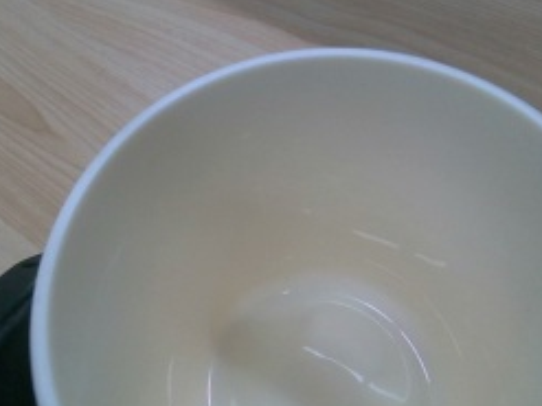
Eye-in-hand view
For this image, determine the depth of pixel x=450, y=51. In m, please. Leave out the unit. 0.216
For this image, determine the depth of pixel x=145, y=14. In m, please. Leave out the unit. 0.241
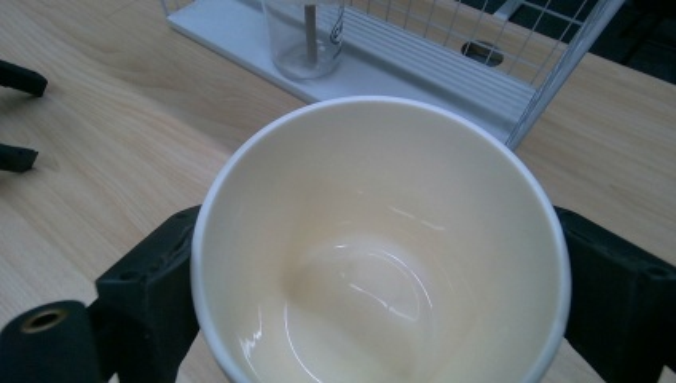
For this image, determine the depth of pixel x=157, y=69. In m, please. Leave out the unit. 0.370
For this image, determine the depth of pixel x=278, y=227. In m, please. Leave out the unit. 0.104
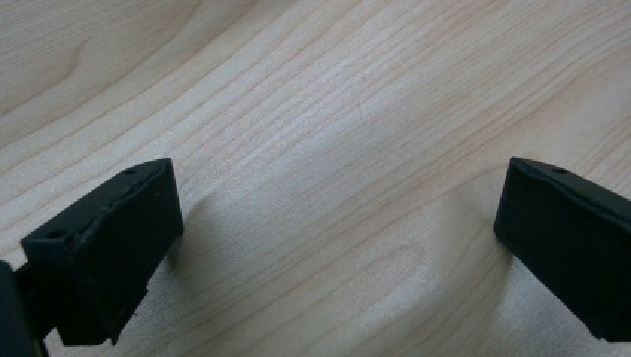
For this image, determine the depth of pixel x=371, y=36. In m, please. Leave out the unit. 0.126
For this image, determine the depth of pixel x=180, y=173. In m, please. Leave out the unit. 0.103
